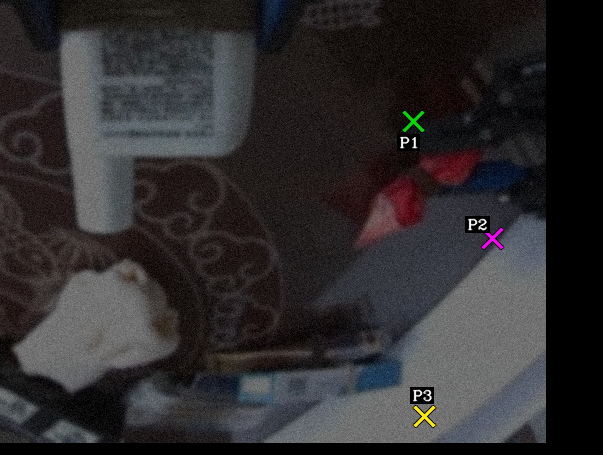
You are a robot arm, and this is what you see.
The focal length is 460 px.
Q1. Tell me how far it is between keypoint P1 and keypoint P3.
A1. about 238 mm

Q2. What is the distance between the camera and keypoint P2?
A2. about 350 mm

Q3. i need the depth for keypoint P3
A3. about 336 mm

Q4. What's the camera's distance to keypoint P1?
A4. about 241 mm

